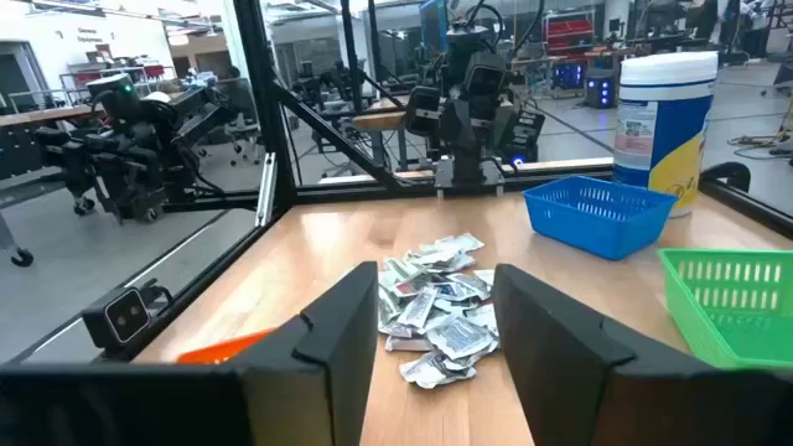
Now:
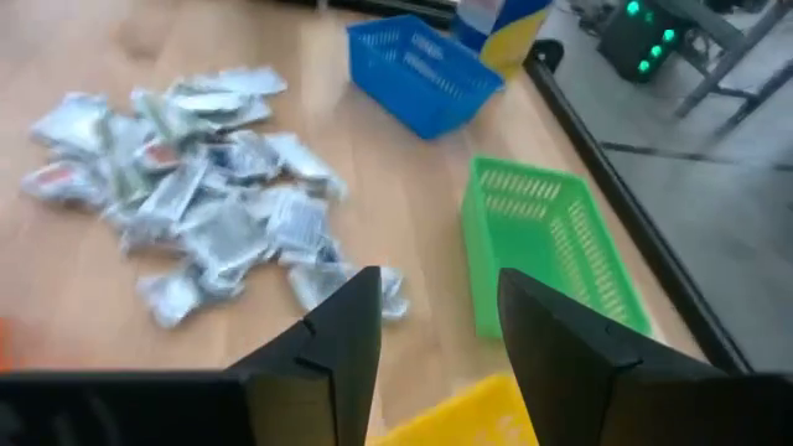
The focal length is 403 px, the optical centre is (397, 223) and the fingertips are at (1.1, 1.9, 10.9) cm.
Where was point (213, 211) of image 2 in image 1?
[445, 320]
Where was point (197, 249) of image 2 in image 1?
[437, 344]
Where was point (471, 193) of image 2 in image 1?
[674, 289]
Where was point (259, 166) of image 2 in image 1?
[473, 292]
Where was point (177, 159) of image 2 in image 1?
[416, 291]
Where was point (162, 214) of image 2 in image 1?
[411, 324]
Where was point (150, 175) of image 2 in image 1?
[400, 302]
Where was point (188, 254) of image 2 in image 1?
[432, 350]
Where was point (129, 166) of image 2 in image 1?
[386, 298]
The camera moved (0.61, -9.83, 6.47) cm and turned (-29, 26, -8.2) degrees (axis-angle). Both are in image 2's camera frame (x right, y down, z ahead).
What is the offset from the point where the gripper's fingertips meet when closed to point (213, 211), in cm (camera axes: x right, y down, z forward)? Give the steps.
Match in image 1: (445, 320)
Lens distortion: small
With the camera's turn undone = (445, 320) rotated by (29, -26, 8.2) degrees = (253, 100)
Parallax in y = 100 - 211 = -111 px
Pixels from centre = 100 - 223 = -123 px
Depth = (focal length * move down - pixels from centre * move ahead) / parallax = (403 * (-9.83) - (-123) * 6.47) / (-111) = (-3961.49 - (-795.81)) / (-111) = -3165.68 / (-111) = 28.5 cm
Right of the camera = (x - centre x) * depth / focal length = (213 - 397) * 28.5 / 403 = -13.0 cm
Down from the camera = (y - centre y) * depth / focal length = (211 - 223) * 28.5 / 403 = -0.8 cm
Offset = (right, down, depth) - fingertips = (-13.0, -0.8, 28.5) - (1.1, 1.9, 10.9) = (-14.1, -2.7, 17.6) cm
Between the fingers? no
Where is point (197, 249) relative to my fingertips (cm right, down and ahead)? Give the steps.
Match in image 1: (437, 344)
Lens distortion: small
With the camera's turn undone = (437, 344) rotated by (29, -26, 8.2) degrees = (242, 124)
Parallax in y = 124 - 249 = -125 px
Pixels from centre = 124 - 223 = -99 px
Depth = (focal length * move down - pixels from centre * move ahead) / parallax = (403 * (-9.83) - (-99) * 6.47) / (-125) = (-3961.49 - (-640.53)) / (-125) = -3320.96 / (-125) = 26.6 cm
Right of the camera = (x - centre x) * depth / focal length = (197 - 397) * 26.6 / 403 = -13.2 cm
Down from the camera = (y - centre y) * depth / focal length = (249 - 223) * 26.6 / 403 = 1.7 cm
Offset = (right, down, depth) - fingertips = (-13.2, 1.7, 26.6) - (1.1, 1.9, 10.9) = (-14.3, -0.2, 15.7) cm
Between the fingers? no
